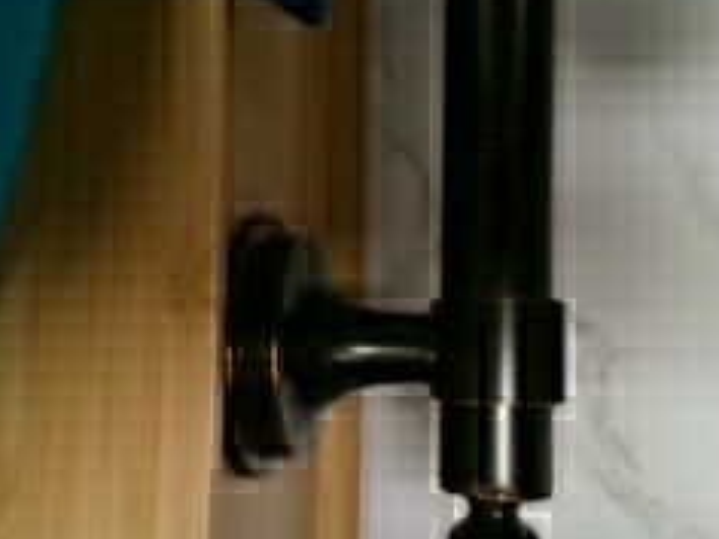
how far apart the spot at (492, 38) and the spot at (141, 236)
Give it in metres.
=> The spot at (492, 38) and the spot at (141, 236) sit about 0.078 m from each other.
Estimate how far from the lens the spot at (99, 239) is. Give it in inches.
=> The estimated depth of the spot at (99, 239) from the camera is 5.7 in.
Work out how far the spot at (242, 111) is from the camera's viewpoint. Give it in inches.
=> The spot at (242, 111) sits 6.9 in from the camera.
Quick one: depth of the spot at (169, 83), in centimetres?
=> The spot at (169, 83) lies at roughly 14.5 cm from the camera.
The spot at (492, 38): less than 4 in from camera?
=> No.
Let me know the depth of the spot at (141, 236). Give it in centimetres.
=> In this image, the depth of the spot at (141, 236) is roughly 14.3 cm.
